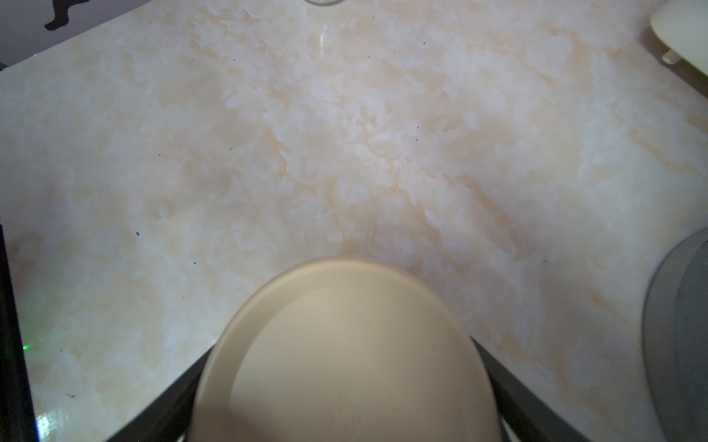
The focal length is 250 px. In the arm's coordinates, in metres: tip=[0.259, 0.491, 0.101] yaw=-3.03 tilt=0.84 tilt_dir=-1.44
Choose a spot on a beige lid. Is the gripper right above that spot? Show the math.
Beige lid: pixel (343, 356)
Where the gripper would land: (346, 353)
Error right in the image ≈ 0.000 m
Error up in the image ≈ 0.003 m
Image right, in the arm's axes = (cos(yaw), sin(yaw)) = (cos(-3.03), sin(-3.03)) = (-0.994, -0.111)
Image up, in the arm's axes = (-sin(yaw), cos(yaw)) = (0.111, -0.994)
Move = error right × image right + error up × image up = 0.000 × (-0.994, -0.111) + 0.003 × (0.111, -0.994) = (0.000, -0.003) m
New position = tip + move = (0.259, 0.491) + (0.000, -0.003) = (0.259, 0.488) m
Distance to move = √(0.000² + (-0.003)²) = 0.003 m
Lined up (within 0.02 m)? 0.003 < 0.02, so yes
